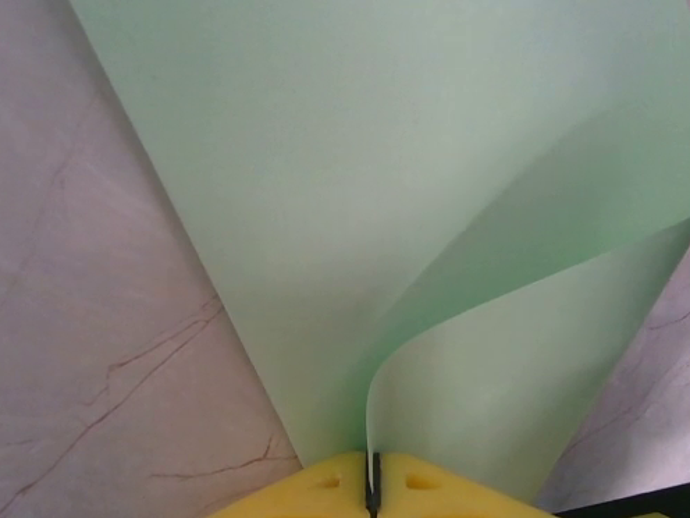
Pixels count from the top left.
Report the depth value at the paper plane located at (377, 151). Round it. Depth: 3 inches.
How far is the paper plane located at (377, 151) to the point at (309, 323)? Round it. approx 1 inch
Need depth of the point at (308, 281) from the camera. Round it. That's 3 inches.
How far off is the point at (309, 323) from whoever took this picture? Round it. Somewhere near 3 inches.
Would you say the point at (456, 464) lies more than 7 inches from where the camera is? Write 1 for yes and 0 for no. 0
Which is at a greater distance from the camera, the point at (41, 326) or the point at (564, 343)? That would be the point at (564, 343).
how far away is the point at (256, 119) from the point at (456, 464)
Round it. That's roughly 3 inches.
